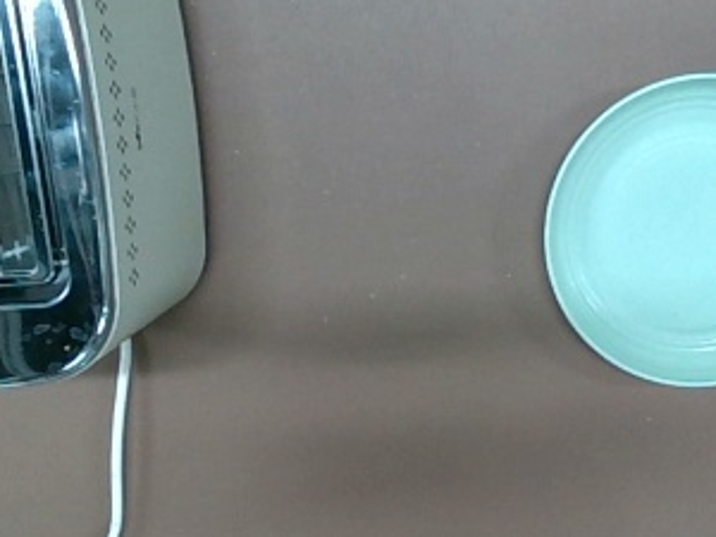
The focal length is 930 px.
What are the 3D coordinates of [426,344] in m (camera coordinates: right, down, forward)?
(0.047, 0.051, 0.619)

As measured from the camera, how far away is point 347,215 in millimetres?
610

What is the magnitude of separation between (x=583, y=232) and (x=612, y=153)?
2.08 inches

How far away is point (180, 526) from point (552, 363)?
0.938 ft

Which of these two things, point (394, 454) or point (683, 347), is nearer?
point (683, 347)

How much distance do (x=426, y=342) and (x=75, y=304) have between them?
248 mm

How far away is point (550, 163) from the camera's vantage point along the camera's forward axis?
0.588 meters

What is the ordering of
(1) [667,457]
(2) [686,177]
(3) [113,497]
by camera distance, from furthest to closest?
(3) [113,497]
(1) [667,457]
(2) [686,177]

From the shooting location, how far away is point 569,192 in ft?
1.893

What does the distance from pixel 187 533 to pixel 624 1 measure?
18.29 inches

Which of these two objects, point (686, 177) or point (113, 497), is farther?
point (113, 497)

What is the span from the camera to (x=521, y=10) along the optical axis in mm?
573

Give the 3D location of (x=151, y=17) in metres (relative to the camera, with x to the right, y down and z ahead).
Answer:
(-0.113, -0.139, 0.530)

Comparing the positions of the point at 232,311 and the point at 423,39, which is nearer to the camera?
the point at 423,39

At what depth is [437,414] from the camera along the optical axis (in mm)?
626

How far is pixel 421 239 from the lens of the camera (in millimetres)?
607

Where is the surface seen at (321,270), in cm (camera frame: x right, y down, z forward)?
(-2.3, 0.2, 61.8)

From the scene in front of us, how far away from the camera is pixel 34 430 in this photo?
661mm

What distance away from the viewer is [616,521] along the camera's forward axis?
0.623 m

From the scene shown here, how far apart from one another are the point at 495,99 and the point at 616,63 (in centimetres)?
7.9

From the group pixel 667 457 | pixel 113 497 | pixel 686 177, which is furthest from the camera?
pixel 113 497

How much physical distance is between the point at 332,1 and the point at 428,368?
0.245 meters

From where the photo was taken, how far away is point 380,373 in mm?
626
